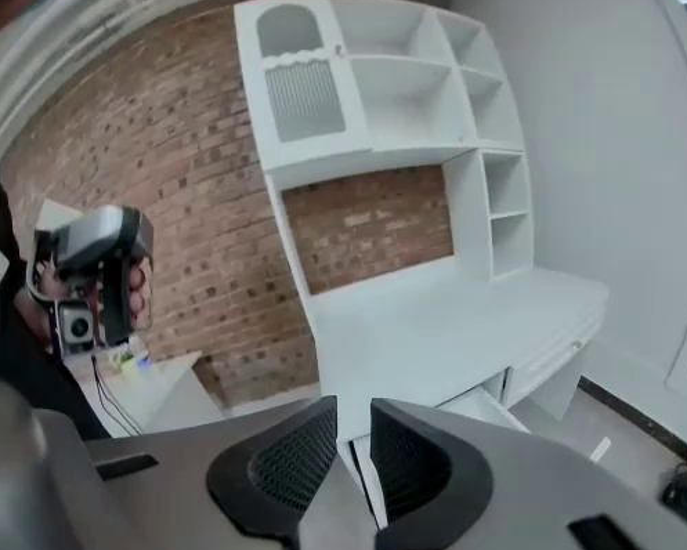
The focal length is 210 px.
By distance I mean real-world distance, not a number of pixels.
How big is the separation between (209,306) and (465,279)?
43.25 inches

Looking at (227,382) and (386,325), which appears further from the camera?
(227,382)

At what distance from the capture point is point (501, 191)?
0.785 metres

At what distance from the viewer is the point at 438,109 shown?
0.680 metres

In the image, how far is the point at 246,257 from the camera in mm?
832

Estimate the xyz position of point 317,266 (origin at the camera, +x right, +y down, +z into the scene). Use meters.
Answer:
(-0.113, -0.039, 0.895)

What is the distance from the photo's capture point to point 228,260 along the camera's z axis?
0.817m

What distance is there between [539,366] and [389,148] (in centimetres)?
71.0

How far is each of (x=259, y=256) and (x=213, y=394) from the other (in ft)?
2.496

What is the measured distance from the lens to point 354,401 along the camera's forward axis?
1.205 feet

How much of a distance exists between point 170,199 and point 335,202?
2.280 feet

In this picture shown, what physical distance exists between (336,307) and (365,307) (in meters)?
0.123

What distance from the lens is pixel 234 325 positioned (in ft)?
2.840

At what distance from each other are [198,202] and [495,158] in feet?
4.004

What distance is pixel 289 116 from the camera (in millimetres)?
480

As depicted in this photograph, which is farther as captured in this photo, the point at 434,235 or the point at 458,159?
the point at 434,235

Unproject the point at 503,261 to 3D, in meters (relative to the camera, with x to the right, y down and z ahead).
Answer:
(0.769, -0.077, 0.854)

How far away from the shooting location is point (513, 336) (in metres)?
0.405

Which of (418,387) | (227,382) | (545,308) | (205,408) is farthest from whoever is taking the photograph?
(227,382)

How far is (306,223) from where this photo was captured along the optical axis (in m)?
0.851

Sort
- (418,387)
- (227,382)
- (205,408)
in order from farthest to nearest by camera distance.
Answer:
(227,382)
(205,408)
(418,387)

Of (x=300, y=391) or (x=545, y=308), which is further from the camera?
(x=300, y=391)

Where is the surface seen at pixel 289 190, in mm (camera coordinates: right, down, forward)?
(-217, -344, 810)
